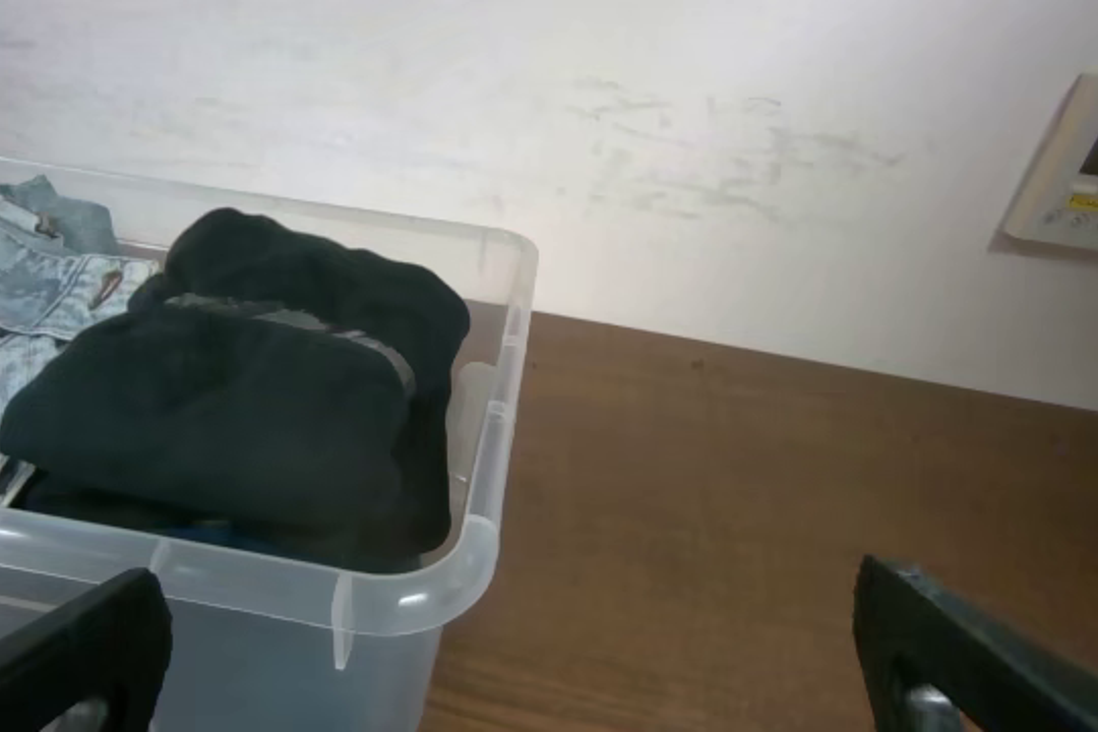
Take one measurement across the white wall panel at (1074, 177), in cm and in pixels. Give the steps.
Physical size: about 13.2 cm
Opposite edges: (1067, 246), (1086, 74)
Size in the image = sqrt((1086 - 1067)^2 + (246 - 74)^2) = 173 px
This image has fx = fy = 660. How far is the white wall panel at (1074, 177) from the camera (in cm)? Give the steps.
Distance = focal length * physical size / size in the image = 660 * 13.2 / 173 = 50.4 cm
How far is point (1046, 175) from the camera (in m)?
0.518
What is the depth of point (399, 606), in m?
0.150
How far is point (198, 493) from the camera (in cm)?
18.3
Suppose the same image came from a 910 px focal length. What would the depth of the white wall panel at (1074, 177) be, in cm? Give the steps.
Distance = focal length * physical size / size in the image = 910 * 13.2 / 173 = 69.4 cm
